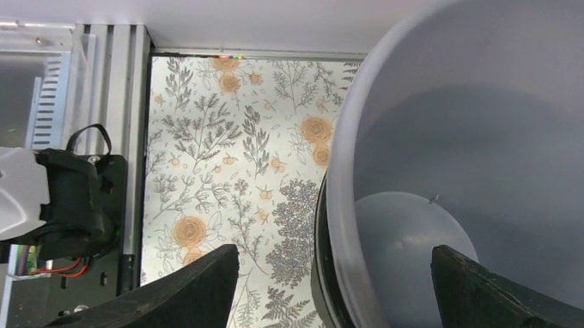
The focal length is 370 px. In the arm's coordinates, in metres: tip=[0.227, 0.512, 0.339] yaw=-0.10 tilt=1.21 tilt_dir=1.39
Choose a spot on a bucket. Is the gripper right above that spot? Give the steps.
Bucket: pixel (513, 157)
Going straight down, the gripper lands at: (333, 252)
Gap right in the picture ≈ 0.178 m
Gap up in the picture ≈ 0.110 m
Picture right, in the arm's axes = (cos(yaw), sin(yaw)) = (cos(-0.10), sin(-0.10)) = (0.995, -0.100)
Picture up, in the arm's axes = (-sin(yaw), cos(yaw)) = (0.100, 0.995)
Move = gap right * picture right + gap up * picture up = 0.178 * (0.995, -0.100) + 0.110 * (0.100, 0.995) = (0.188, 0.092) m
New position = tip + move = (0.227, 0.512) + (0.188, 0.092) = (0.415, 0.604) m
Length of the move = sqrt(0.188^2 + 0.092^2) = 0.209 m
Lined up (within 0.02 m)? 0.209 >= 0.02, so no
